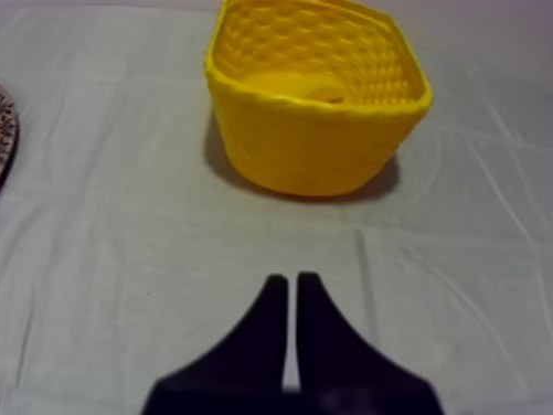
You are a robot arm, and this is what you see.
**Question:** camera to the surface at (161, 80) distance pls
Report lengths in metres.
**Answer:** 0.450

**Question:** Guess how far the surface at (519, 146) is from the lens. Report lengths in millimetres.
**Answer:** 495

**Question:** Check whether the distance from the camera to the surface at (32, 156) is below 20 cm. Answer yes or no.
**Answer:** No

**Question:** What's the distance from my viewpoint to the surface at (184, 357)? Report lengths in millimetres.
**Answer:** 257

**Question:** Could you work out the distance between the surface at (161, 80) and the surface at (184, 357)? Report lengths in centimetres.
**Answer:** 31.2

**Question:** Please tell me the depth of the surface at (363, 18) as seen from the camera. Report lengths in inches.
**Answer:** 16.8

